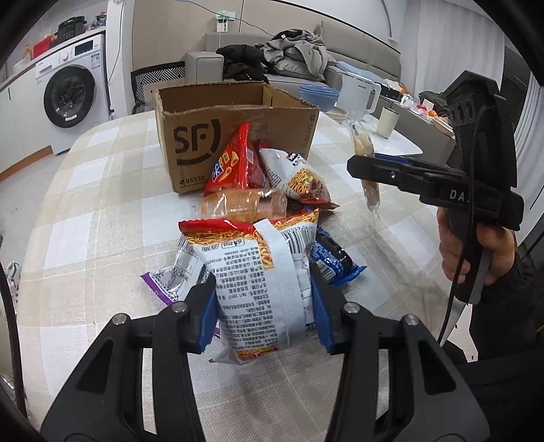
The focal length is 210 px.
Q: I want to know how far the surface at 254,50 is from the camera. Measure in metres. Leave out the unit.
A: 1.505
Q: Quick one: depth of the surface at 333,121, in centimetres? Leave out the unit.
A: 69.6
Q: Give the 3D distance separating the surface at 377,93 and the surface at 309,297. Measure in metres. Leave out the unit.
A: 1.412
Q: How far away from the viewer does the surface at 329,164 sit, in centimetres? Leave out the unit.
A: 44.8
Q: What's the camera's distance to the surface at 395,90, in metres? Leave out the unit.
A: 1.348
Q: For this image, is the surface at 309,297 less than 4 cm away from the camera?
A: nope
